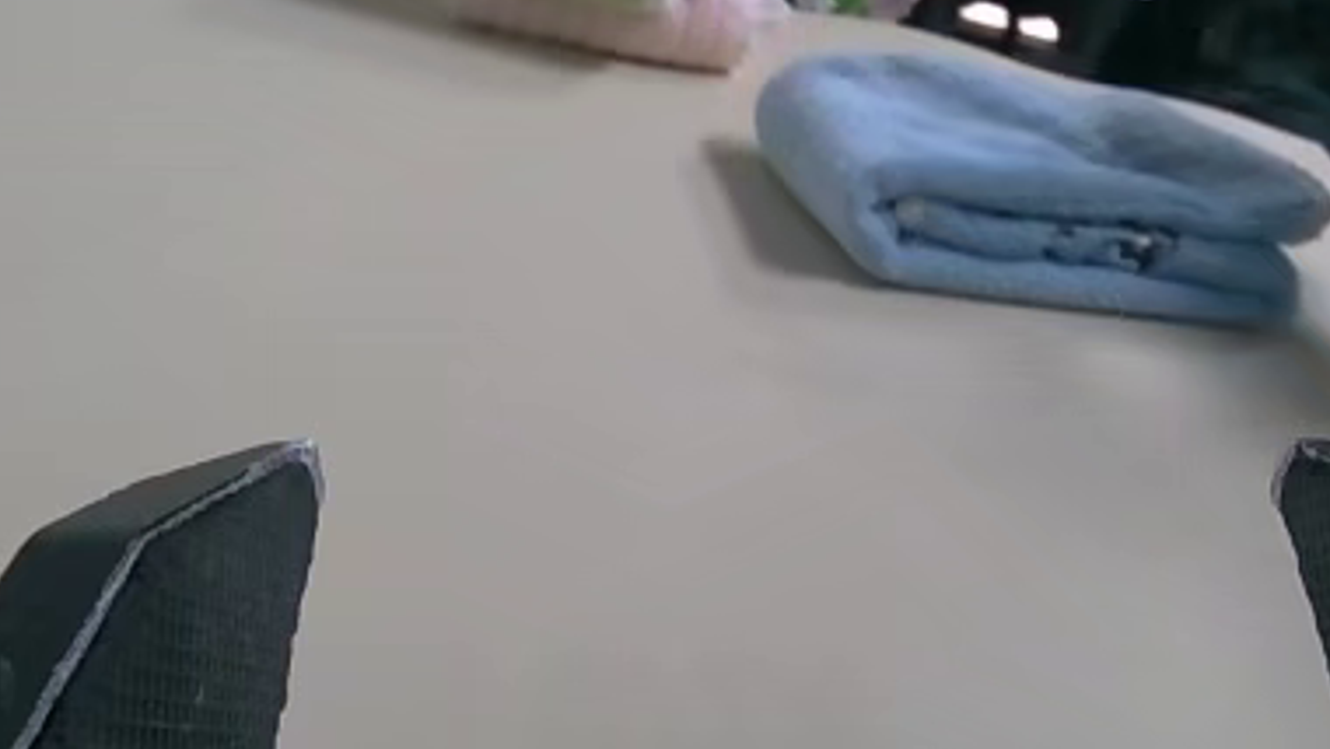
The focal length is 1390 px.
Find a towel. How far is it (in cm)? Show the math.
Location: (978, 180)
Edge pixels: (761, 144), (1313, 236)
Span in pixels = √((1313 - 761)² + (236 - 144)²) = 560 px
Real span ≈ 17.7 cm
Depth = focal length · real span / span in pixels = 1390 · 17.7 / 560 = 43.9 cm
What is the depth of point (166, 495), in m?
0.084
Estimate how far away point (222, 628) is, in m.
0.084
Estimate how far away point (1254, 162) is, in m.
0.450
